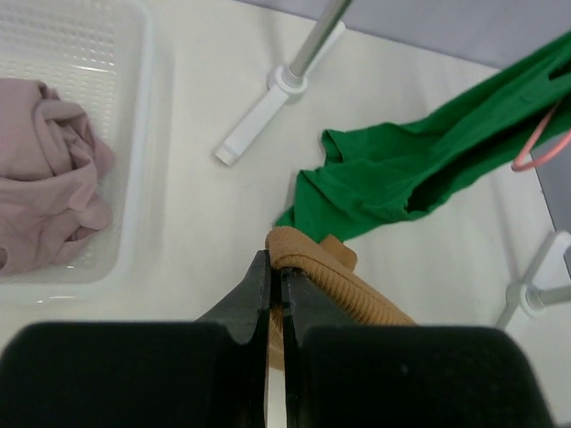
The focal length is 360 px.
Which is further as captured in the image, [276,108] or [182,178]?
[276,108]

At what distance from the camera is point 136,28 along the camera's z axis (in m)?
0.422

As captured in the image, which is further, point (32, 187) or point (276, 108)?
point (276, 108)

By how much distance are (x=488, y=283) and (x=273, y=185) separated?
1.295 ft

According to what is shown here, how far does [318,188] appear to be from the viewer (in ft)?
1.634

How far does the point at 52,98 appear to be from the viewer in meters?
0.396

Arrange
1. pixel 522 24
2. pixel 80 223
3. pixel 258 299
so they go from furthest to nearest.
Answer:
pixel 522 24 > pixel 80 223 > pixel 258 299

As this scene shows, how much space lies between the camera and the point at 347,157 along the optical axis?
1.762 feet

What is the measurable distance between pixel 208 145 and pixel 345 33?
1.239 feet

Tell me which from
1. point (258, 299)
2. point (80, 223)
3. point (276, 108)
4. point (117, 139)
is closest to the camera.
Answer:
point (258, 299)

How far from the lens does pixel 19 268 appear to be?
330mm

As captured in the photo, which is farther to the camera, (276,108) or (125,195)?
(276,108)

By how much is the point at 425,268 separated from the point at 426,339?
565 millimetres

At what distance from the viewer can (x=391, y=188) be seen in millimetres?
476

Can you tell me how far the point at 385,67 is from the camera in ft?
2.250

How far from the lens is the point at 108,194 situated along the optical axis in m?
0.423

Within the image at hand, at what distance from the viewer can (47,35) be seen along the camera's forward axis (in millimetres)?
434

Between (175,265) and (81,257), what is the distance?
102mm

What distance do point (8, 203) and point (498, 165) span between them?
464 millimetres

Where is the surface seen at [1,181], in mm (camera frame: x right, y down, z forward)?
(-261, -29, 324)

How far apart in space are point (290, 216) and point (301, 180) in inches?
2.27

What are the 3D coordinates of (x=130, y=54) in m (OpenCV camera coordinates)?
(-0.195, -0.200, 0.446)

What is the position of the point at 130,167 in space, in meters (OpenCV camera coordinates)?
(-0.150, -0.045, 0.346)
